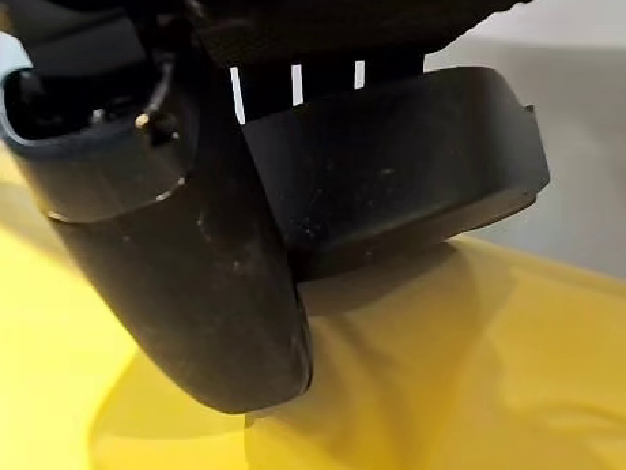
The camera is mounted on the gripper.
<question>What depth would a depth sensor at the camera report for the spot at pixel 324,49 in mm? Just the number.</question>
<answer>91</answer>
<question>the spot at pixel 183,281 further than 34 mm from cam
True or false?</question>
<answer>true</answer>
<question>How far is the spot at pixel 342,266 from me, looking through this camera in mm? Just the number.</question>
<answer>119</answer>
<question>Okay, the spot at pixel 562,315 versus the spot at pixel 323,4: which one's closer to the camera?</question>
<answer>spot at pixel 323,4</answer>
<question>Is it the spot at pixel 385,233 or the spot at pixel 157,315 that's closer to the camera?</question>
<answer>spot at pixel 157,315</answer>
